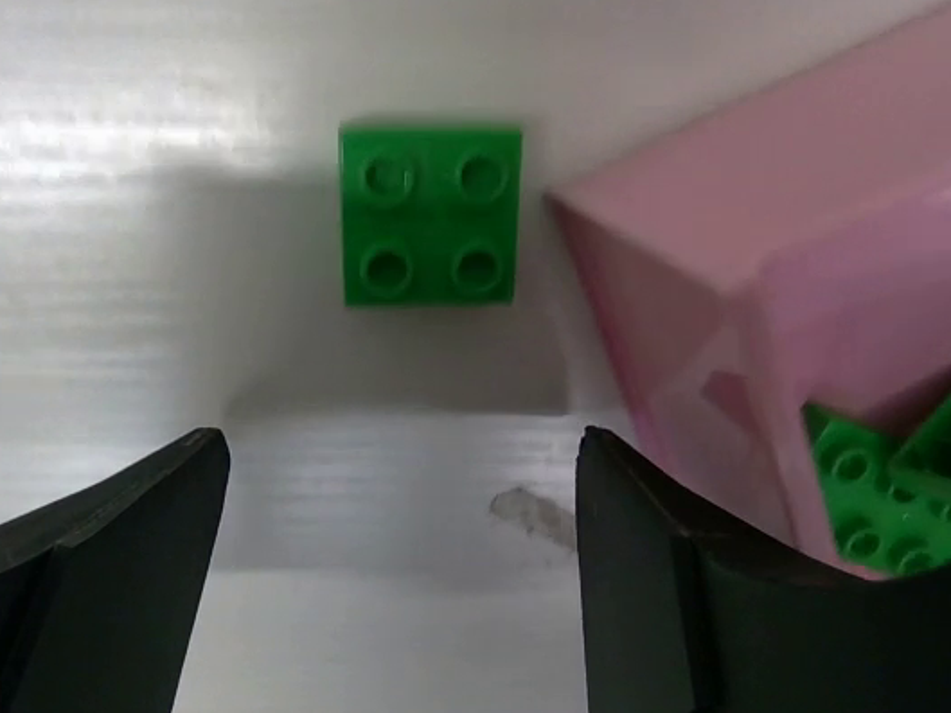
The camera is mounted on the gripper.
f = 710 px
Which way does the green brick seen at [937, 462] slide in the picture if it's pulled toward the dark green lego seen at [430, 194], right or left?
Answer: Left
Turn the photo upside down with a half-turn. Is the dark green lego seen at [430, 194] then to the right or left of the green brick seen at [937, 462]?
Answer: Right
